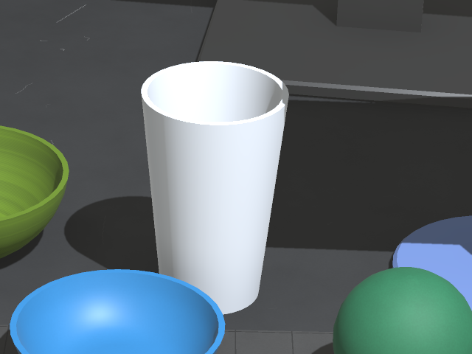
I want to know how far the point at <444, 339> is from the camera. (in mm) 873
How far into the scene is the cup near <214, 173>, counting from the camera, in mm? 934
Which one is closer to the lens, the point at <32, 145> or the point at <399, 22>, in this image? point at <32, 145>
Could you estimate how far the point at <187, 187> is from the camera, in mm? 941
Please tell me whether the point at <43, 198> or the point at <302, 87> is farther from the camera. point at <302, 87>
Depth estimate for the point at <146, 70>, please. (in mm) 1234
